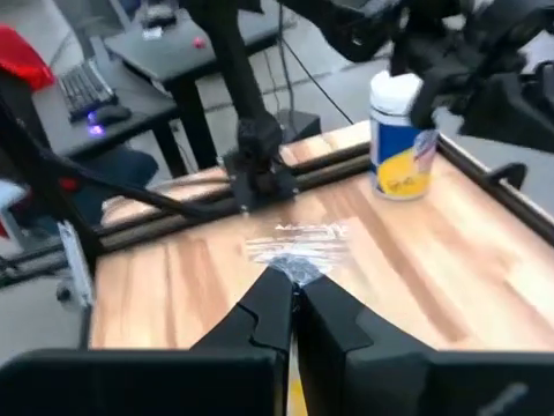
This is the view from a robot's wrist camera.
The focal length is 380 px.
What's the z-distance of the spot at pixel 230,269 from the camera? About 653 millimeters.
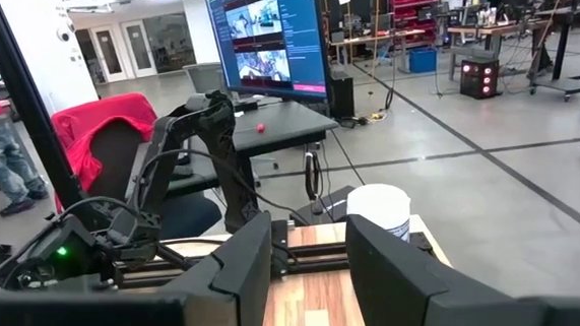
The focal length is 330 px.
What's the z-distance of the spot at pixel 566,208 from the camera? About 2259 millimeters.
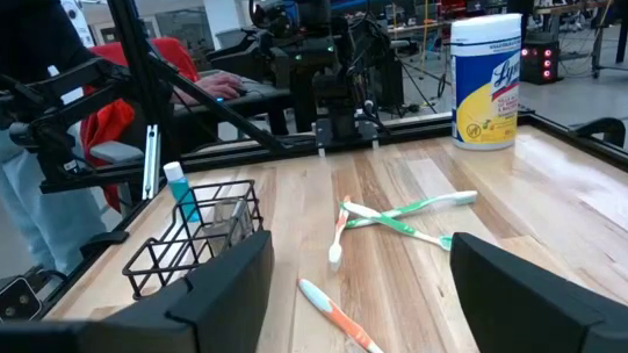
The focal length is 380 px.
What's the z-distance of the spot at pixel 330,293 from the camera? About 369 millimeters.
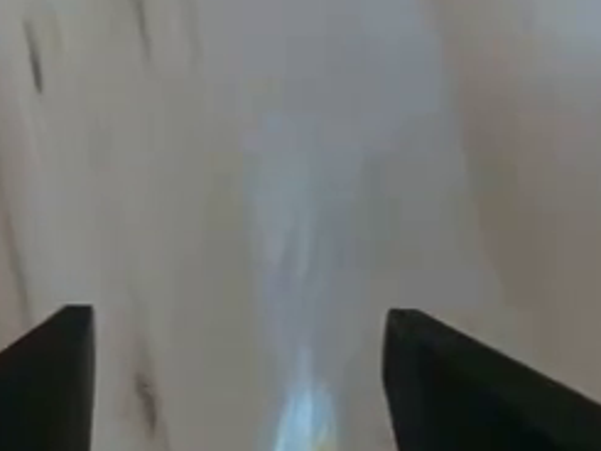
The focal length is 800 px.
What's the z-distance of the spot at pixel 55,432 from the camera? About 80 millimeters.
